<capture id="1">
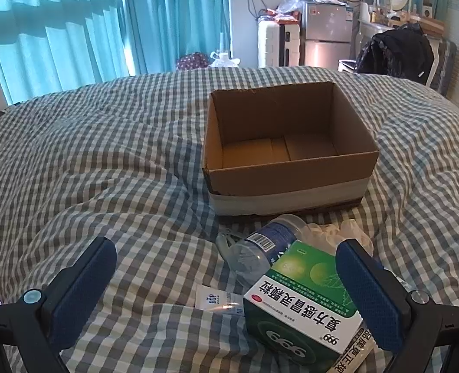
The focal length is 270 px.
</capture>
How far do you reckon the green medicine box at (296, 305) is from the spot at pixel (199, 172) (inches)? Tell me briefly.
About 12.1 inches, straight-line.

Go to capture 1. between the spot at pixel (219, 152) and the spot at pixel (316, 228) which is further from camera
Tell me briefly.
It's the spot at pixel (219, 152).

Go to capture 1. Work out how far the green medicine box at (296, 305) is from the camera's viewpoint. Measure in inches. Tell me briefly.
Maybe 7.2 inches.

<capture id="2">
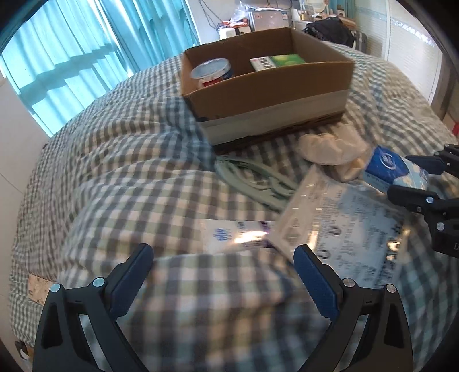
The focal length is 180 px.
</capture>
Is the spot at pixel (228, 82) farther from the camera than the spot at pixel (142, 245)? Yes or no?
Yes

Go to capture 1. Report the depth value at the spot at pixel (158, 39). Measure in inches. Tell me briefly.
It's about 81.3 inches away.

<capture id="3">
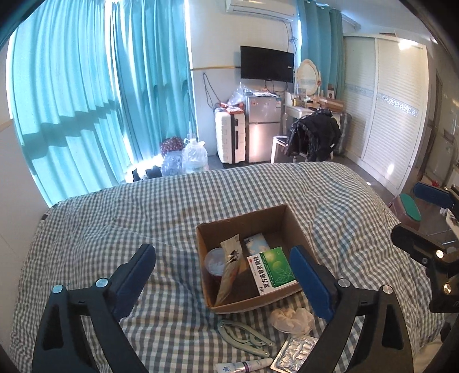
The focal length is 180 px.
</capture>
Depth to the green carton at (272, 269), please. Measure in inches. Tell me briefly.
Looks like 12.5 inches.

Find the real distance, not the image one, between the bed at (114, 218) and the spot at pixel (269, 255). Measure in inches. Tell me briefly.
19.5 inches

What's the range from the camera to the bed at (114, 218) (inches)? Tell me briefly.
Somewhere near 19.6 inches.

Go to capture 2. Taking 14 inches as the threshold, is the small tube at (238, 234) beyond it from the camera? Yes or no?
No

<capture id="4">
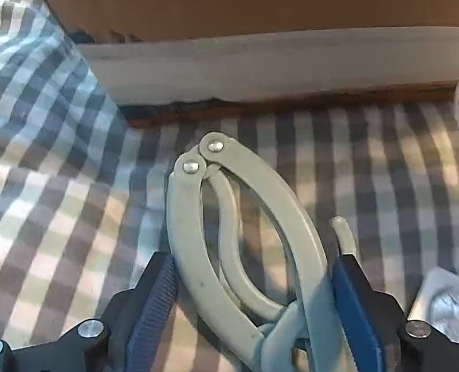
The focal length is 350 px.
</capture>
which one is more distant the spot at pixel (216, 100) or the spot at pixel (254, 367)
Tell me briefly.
The spot at pixel (216, 100), it's more distant.

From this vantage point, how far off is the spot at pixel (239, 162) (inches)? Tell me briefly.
It's roughly 4.8 inches from the lens.

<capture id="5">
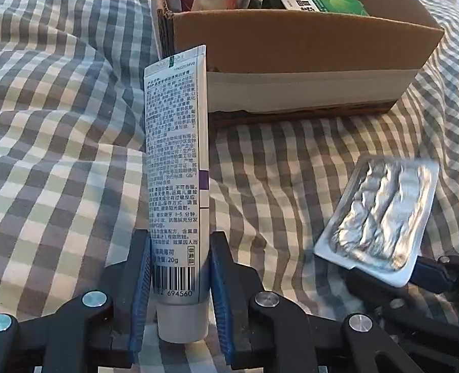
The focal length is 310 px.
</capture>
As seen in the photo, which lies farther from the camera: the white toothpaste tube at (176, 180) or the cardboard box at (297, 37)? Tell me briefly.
The cardboard box.

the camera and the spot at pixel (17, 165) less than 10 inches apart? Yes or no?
Yes

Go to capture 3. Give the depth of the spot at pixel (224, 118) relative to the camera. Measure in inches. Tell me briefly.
Close to 68.7 inches.

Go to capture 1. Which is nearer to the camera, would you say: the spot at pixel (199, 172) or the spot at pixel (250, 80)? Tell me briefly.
It's the spot at pixel (199, 172).

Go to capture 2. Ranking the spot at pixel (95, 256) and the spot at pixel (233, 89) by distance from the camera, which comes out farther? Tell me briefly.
Looks like the spot at pixel (233, 89).

